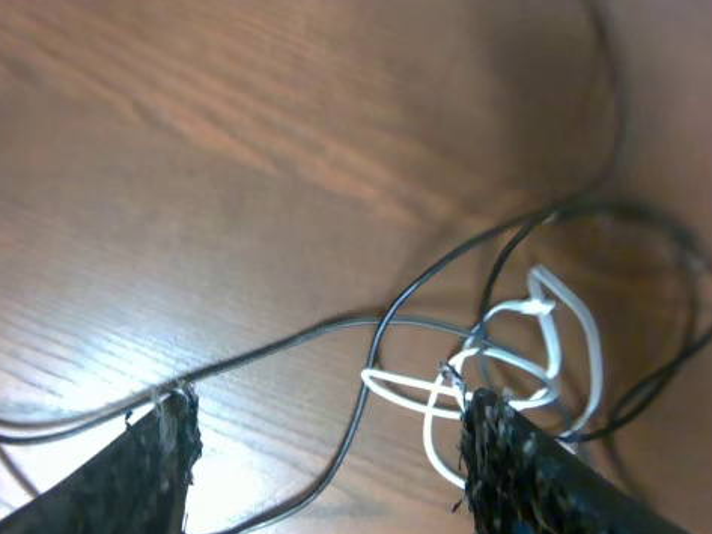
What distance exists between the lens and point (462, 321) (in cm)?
32.6

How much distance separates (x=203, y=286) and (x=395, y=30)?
0.684ft

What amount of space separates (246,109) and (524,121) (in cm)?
18.5

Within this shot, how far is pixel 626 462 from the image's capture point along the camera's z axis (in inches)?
13.38

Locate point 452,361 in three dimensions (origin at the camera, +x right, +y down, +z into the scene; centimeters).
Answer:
(6.1, 6.1, 32.0)

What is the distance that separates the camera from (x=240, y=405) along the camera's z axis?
12.00 inches

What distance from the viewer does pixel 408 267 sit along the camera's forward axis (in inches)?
12.65

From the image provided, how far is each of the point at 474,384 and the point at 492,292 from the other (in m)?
0.06

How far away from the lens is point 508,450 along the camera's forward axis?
7.7cm

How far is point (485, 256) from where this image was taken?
0.33 m

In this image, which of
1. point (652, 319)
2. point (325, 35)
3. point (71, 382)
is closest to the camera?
point (71, 382)

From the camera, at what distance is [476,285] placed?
1.074 feet

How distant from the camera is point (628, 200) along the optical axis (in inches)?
13.51

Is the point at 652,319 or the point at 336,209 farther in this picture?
the point at 652,319

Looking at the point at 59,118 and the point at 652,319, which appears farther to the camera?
the point at 652,319

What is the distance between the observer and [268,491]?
0.31 metres

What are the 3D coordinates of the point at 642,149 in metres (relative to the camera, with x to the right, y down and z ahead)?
(0.194, -0.080, 0.345)

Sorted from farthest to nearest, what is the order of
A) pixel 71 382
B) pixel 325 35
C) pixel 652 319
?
1. pixel 652 319
2. pixel 325 35
3. pixel 71 382

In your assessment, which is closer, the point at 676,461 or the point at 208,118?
the point at 208,118

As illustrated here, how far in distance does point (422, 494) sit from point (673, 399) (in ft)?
0.60

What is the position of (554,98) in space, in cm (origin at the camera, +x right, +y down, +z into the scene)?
(13.3, -11.4, 33.7)

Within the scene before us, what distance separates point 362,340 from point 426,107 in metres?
0.16

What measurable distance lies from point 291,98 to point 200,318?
152mm
